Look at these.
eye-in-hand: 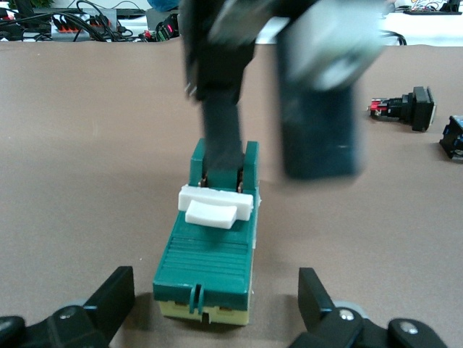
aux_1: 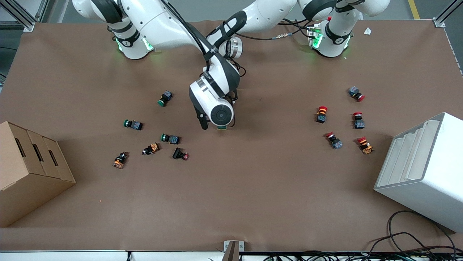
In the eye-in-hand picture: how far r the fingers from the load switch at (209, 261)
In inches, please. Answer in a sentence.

The distance from the fingertips to the load switch at (209, 261) is 1.5 in.

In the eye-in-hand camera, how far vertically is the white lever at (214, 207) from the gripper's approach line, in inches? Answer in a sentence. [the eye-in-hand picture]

The up/down offset of the white lever at (214, 207) from the tool axis, in the gripper frame, is 1.8 in up.

